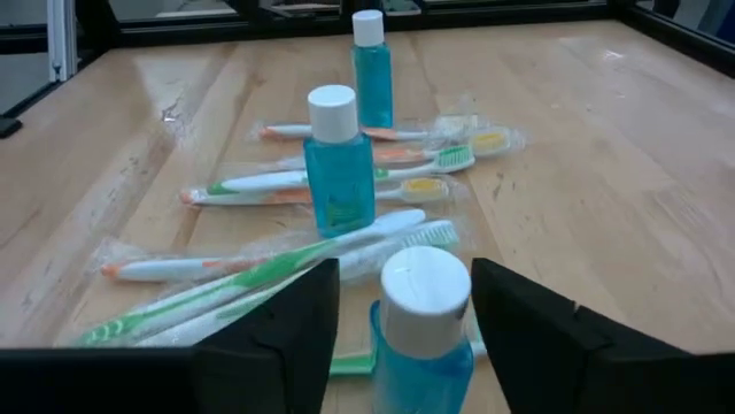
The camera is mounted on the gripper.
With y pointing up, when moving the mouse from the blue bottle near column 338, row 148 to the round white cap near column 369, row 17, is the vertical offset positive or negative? positive
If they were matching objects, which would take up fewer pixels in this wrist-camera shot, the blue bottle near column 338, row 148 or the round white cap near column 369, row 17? the round white cap
